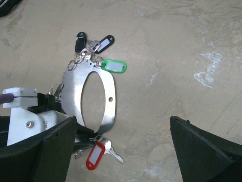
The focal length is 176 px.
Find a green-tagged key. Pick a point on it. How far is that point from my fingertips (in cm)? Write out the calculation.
Where the fingertips would meet: pixel (123, 118), depth ≈ 14.8 cm
Green-tagged key: pixel (113, 65), depth ≈ 32.9 cm
Ahead = object depth - fingertip depth = 32.9 - 14.8 = 18.1 cm
Right of the fingertips ≈ -2.2 cm
Down from the fingertips ≈ -6.6 cm
Straight-line distance = sqrt(ahead^2 + right^2 + down^2) = sqrt(18.1^2 + (-2.2)^2 + (-6.6)^2) = 19.4 cm
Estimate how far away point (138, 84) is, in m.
0.309
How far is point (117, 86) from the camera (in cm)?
32.0
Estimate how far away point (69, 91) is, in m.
0.347
